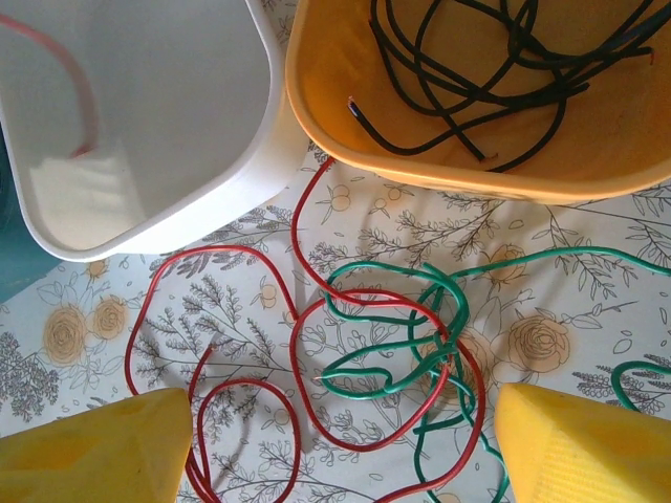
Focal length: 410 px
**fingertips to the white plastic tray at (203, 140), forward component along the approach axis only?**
19.9 centimeters

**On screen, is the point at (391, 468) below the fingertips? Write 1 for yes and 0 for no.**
1

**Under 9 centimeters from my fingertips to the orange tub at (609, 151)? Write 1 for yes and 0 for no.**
0

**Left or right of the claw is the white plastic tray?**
left

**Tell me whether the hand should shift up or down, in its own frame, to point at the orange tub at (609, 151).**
up

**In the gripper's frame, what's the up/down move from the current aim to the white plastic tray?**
up by 2.5 centimeters

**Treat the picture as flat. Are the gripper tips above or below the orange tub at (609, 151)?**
below

